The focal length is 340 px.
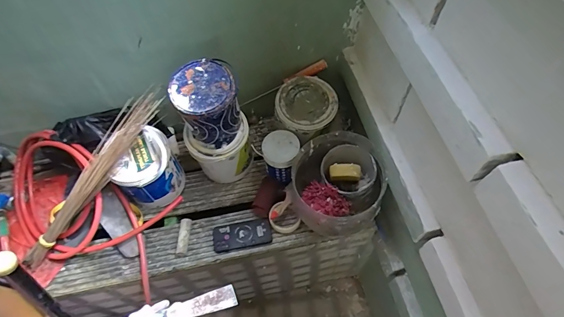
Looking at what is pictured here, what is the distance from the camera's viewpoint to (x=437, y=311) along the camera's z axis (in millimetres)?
857

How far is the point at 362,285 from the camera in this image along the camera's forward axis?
55.16 inches

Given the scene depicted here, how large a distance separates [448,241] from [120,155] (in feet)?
2.62

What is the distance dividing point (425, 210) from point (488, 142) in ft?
0.90

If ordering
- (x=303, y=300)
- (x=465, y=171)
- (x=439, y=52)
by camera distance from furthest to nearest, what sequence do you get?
1. (x=303, y=300)
2. (x=439, y=52)
3. (x=465, y=171)

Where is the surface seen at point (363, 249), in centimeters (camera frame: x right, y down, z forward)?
(27.4, 30.5, 115.6)

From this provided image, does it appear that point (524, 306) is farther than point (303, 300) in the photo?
No

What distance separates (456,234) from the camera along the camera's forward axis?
0.70 m

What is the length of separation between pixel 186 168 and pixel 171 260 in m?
0.31

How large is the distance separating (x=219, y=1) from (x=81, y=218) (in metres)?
0.70

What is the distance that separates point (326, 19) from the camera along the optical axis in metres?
0.93

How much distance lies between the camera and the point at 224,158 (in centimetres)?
93.9

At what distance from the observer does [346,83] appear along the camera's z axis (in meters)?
1.02

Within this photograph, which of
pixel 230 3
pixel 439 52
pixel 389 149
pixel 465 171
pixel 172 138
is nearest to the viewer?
pixel 465 171

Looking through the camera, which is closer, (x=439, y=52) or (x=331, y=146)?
(x=439, y=52)

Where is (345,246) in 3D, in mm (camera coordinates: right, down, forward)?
(200, 278, 1089)

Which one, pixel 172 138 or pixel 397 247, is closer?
pixel 397 247

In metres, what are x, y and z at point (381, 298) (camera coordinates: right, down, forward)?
(0.390, 0.550, 1.356)

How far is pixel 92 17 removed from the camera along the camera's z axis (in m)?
0.80

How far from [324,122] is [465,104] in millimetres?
464

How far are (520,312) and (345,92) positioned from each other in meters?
0.73

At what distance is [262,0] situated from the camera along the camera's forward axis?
921 mm

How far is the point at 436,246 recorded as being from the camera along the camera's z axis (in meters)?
0.71
